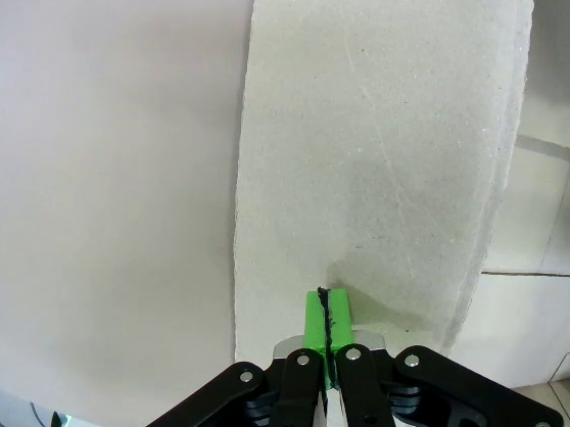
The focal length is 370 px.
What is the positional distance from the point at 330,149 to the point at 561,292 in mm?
239

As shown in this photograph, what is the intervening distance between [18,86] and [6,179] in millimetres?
65

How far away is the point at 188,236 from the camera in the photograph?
0.218m

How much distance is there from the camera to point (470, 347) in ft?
0.817

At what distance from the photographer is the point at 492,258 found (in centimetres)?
22.2

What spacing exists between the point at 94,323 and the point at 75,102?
0.519 ft

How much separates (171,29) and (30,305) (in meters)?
0.234

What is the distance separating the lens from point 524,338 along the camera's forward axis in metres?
0.249

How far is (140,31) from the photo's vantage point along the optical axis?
17.5 centimetres

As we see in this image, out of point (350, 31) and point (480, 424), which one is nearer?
point (480, 424)

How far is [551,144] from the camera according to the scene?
0.637 feet

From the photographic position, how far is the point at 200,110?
192 millimetres

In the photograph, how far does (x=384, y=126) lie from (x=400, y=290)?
72mm

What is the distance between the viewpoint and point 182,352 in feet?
0.824

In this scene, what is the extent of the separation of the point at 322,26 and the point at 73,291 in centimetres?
23.6

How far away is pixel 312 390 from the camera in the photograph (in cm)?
9.0

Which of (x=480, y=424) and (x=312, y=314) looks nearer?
(x=480, y=424)

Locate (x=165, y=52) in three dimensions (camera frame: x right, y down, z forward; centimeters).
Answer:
(-6.5, -8.6, 18.0)

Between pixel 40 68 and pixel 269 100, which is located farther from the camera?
pixel 40 68

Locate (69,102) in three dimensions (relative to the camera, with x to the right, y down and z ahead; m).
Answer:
(-0.129, -0.065, 0.188)

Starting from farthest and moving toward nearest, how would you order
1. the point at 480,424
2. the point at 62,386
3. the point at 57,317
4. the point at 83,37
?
the point at 62,386
the point at 57,317
the point at 83,37
the point at 480,424

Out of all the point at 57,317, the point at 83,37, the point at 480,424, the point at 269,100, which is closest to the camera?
the point at 480,424

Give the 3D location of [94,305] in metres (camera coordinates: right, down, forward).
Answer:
(-0.138, 0.067, 0.238)
